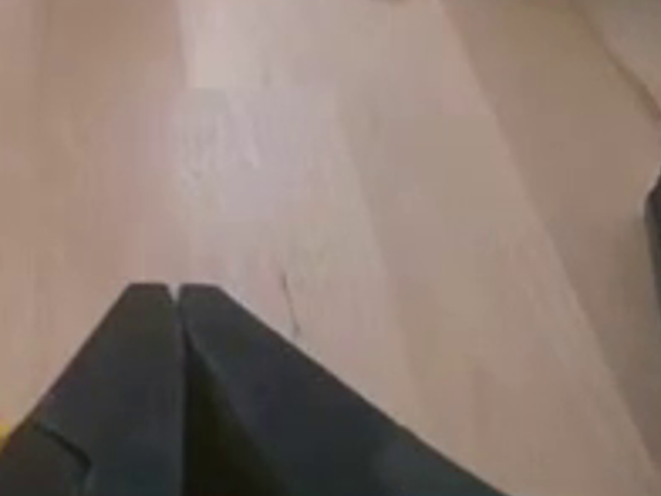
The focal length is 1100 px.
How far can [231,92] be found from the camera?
357 mm

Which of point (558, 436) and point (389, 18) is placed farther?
point (389, 18)

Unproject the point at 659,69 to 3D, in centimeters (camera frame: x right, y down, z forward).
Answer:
(10.3, -5.9, 39.0)

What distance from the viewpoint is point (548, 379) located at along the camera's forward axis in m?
0.286

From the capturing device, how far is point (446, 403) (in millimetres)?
276

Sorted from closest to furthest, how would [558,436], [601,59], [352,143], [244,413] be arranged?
[244,413] < [558,436] < [352,143] < [601,59]

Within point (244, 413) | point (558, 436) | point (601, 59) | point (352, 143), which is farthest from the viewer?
point (601, 59)

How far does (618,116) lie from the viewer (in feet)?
1.209

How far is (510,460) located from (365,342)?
0.043 m

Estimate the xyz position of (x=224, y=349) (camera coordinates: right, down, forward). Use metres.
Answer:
(-0.009, 0.009, 0.094)

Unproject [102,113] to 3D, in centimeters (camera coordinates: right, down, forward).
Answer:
(-7.1, -4.2, 34.2)

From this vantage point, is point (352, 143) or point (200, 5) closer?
point (352, 143)

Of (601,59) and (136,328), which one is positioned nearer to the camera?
(136,328)

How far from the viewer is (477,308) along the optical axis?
30.0 cm

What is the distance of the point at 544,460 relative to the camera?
0.880ft

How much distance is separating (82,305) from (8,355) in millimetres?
25

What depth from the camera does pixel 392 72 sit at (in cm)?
37.4

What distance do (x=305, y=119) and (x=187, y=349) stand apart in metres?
0.260

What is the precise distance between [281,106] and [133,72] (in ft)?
0.165

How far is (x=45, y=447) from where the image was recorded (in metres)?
0.073

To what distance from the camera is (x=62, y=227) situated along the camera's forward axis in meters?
0.302

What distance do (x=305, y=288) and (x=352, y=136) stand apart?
0.068 meters

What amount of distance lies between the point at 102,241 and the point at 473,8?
6.95 inches
